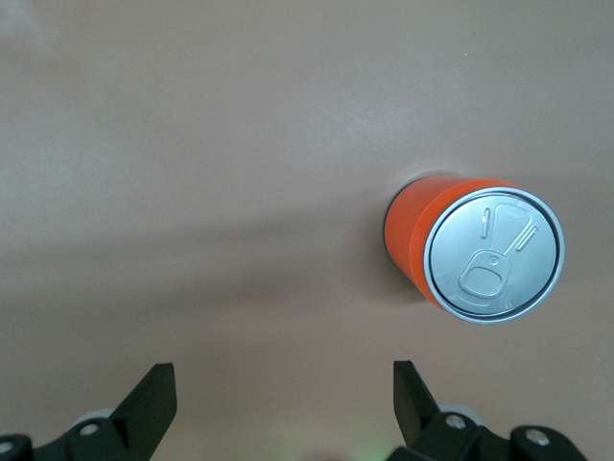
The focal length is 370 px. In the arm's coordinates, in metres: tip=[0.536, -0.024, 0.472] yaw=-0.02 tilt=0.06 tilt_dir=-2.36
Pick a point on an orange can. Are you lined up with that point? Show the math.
Orange can: at (475, 252)
Going straight down, the gripper lands at: (312, 221)
Gap right in the image ≈ 0.195 m
Gap up in the image ≈ -0.009 m
Image right, in the arm's axes = (cos(yaw), sin(yaw)) = (cos(-0.02), sin(-0.02)) = (1.000, -0.020)
Image up, in the arm's axes = (-sin(yaw), cos(yaw)) = (0.020, 1.000)
Move = gap right × image right + gap up × image up = 0.195 × (1.000, -0.020) + (-0.009) × (0.020, 1.000) = (0.195, -0.013) m
Goal = tip + move = (0.536, -0.024) + (0.195, -0.013) = (0.731, -0.037) m
Length of the move = √(0.195² + (-0.013)²) = 0.195 m
Lined up (within 0.02 m)? 0.195 ≥ 0.02, so no
